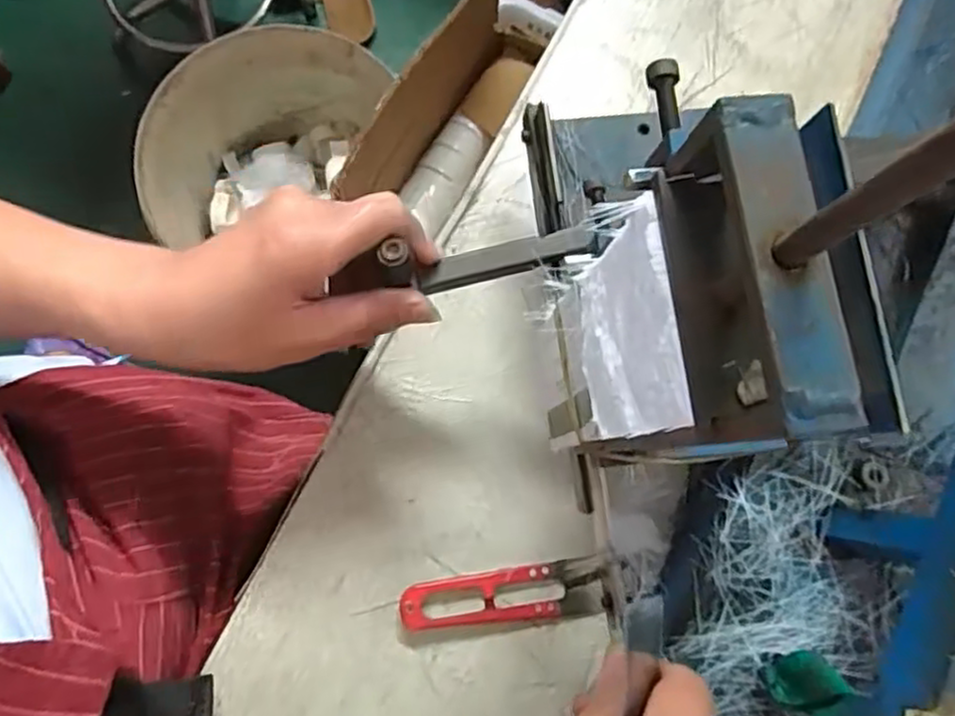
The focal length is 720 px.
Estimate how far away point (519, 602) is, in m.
0.355
